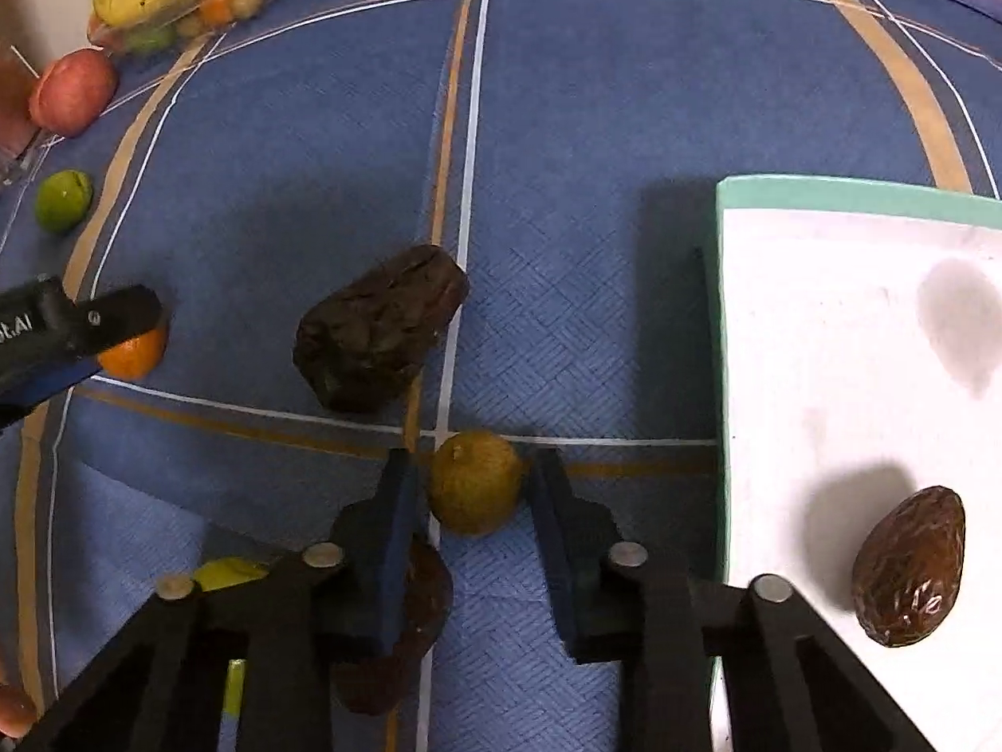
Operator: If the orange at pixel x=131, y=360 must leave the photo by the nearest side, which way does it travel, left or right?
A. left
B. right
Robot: A
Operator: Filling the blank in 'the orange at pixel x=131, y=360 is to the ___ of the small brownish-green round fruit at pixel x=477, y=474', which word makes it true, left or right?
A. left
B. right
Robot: A
